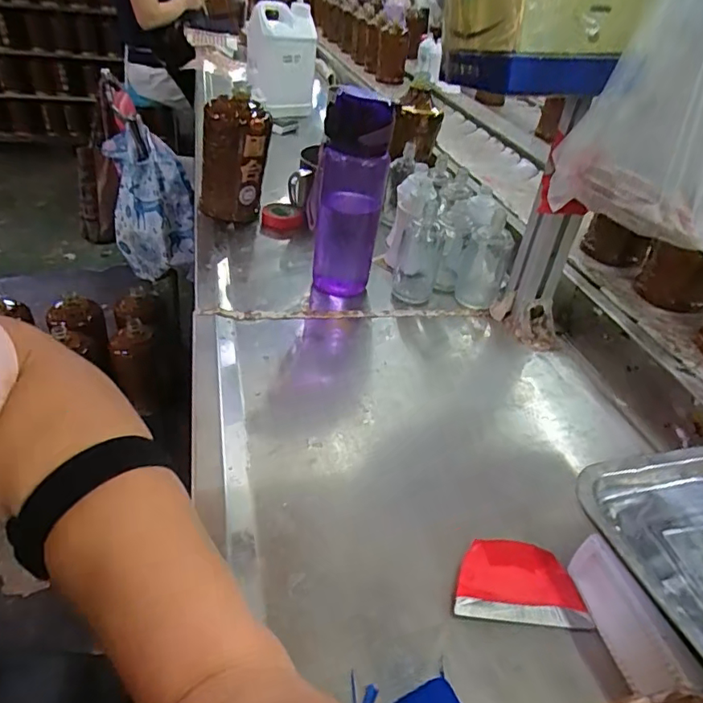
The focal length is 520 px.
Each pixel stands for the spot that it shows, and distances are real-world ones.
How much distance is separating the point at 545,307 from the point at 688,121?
259 mm

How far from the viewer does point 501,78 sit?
41.5 cm

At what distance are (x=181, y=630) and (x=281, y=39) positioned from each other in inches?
45.07

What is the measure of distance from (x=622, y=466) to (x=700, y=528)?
62mm

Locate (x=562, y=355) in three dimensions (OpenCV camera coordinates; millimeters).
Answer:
(248, 5, 616)

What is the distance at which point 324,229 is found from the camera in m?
0.607

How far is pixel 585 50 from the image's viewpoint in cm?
41.4

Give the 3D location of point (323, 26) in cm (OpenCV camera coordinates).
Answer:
(-10.0, -116.7, 187.9)

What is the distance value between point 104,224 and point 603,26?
3.444 ft

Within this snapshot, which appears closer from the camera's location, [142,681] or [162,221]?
[142,681]

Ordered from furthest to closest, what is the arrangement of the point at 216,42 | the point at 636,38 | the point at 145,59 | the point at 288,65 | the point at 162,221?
1. the point at 145,59
2. the point at 216,42
3. the point at 288,65
4. the point at 162,221
5. the point at 636,38

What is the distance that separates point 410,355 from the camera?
745mm

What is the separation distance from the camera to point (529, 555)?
0.377 m

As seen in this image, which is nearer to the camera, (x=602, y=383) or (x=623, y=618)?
(x=623, y=618)

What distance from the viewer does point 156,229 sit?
3.148 ft

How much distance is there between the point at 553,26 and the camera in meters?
0.404

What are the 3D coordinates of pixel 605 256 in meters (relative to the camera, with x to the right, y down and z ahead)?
(0.370, -0.139, 0.764)

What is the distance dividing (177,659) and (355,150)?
49.2 cm

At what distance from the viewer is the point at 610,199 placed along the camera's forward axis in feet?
1.449

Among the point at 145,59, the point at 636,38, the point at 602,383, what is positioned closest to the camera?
the point at 636,38

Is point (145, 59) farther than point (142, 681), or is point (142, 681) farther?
point (145, 59)

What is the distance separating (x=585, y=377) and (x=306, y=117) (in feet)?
2.918

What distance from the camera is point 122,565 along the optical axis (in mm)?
227
